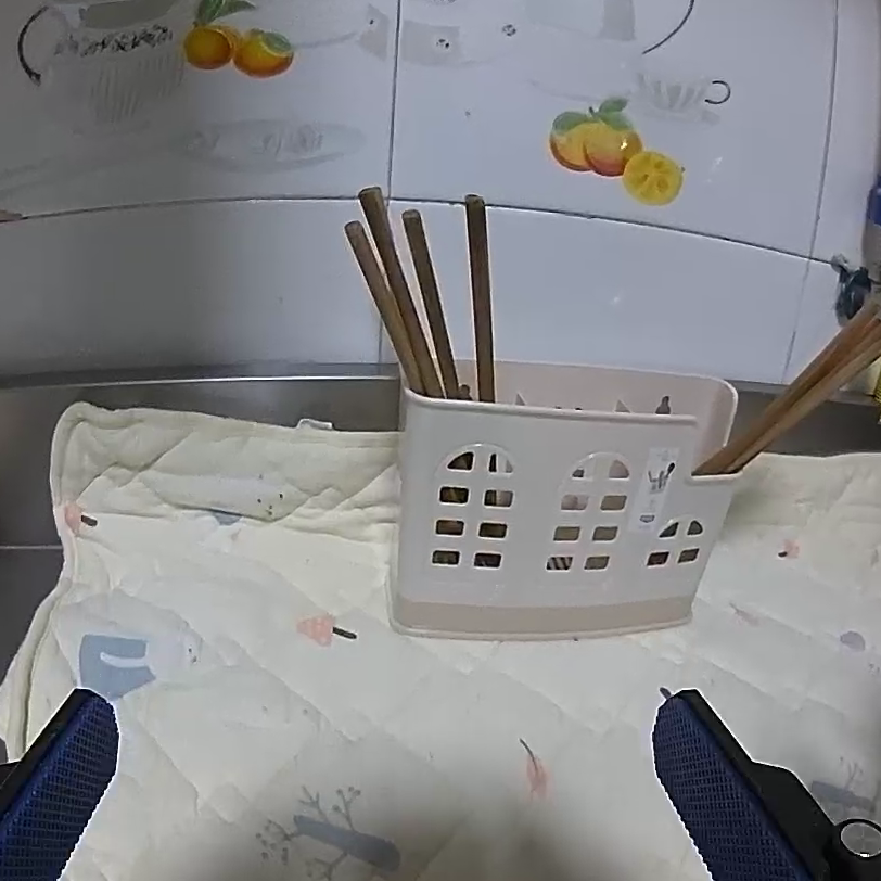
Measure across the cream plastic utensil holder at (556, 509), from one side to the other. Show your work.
Real size ~ 15.3 cm
Edge pixels: (558, 637), (574, 367)
Size in the image = sqrt((574 - 558)**2 + (637 - 367)**2) = 270 px
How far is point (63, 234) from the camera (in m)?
0.358
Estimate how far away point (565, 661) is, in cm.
35.7
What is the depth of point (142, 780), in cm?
27.1
